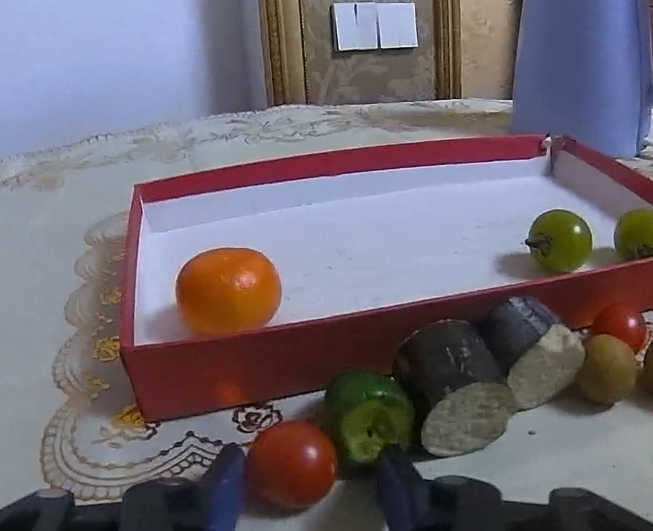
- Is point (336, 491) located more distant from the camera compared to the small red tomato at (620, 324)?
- no
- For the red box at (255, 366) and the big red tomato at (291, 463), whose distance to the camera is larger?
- the red box
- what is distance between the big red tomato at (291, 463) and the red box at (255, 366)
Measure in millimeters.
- 53 millimeters
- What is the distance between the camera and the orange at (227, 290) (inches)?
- 8.2 inches
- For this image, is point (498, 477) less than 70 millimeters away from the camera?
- no
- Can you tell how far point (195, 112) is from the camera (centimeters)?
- 94.0 centimeters
